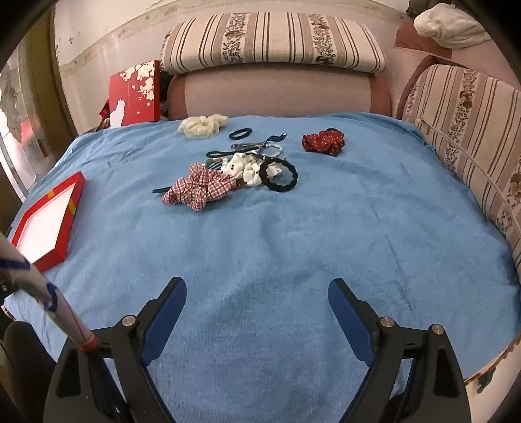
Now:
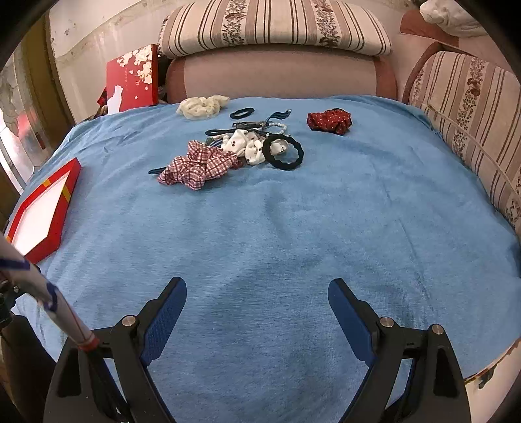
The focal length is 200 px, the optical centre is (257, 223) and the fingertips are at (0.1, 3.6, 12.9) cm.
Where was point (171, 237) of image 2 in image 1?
[175, 254]
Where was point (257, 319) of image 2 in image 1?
[253, 328]
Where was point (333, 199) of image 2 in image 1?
[324, 219]
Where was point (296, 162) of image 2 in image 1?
[290, 184]
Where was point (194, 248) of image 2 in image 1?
[196, 265]
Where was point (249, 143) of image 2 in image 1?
[247, 165]
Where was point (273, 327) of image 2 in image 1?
[266, 335]
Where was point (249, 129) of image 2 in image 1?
[247, 152]
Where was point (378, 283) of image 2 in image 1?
[363, 296]
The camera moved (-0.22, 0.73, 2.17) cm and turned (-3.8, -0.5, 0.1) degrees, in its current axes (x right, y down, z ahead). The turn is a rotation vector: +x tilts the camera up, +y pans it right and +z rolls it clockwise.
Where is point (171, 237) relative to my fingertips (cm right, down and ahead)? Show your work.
Same point in image 1: (175, 254)
Lens distortion: small
Corrected for the turn = (175, 254) rotated by (3.8, 0.5, -0.1) degrees = (178, 241)
Shift in x = 178 - 171 = 7 px, too small to triangulate
Depth ≈ 19.6 cm
Right of the camera ≈ -9.0 cm
Down from the camera ≈ 1.4 cm
From the fingertips = (right, down, depth) - fingertips = (-9.0, 1.4, 19.6) - (0.1, 3.6, 12.9) = (-9.1, -2.2, 6.7) cm
Is that point where the fingertips would close? no
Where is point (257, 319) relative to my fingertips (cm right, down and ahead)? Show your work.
Same point in image 1: (253, 328)
Lens distortion: too large to triangulate
Depth ≈ 14.1 cm
Right of the camera ≈ 0.0 cm
Down from the camera ≈ 7.3 cm
From the fingertips = (right, down, depth) - fingertips = (0.0, 7.3, 14.1) - (0.1, 3.6, 12.9) = (-0.1, 3.7, 1.2) cm
Is that point where the fingertips would close? no
